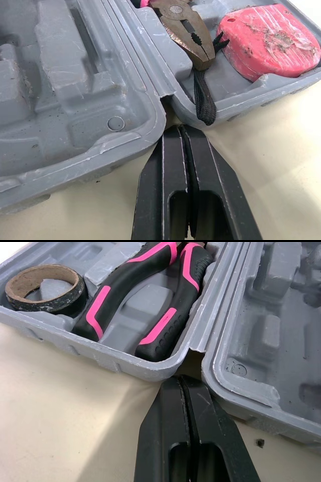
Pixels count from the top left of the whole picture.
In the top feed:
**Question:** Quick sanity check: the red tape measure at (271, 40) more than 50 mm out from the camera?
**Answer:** Yes.

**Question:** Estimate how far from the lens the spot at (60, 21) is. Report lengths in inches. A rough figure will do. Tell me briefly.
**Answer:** The depth of the spot at (60, 21) is 4 in.

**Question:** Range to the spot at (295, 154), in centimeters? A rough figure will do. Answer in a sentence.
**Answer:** From the viewpoint of this photo, the spot at (295, 154) is 11 cm away.

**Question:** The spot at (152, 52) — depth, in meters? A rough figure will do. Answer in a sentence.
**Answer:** In this image, the depth of the spot at (152, 52) is roughly 0.10 m.

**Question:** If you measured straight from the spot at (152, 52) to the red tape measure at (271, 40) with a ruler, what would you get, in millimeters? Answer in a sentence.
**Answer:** The actual distance between the spot at (152, 52) and the red tape measure at (271, 40) is close to 69 mm.

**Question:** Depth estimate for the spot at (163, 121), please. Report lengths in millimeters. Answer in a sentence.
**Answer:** Along the camera's viewing axis, the spot at (163, 121) is 79 mm out.

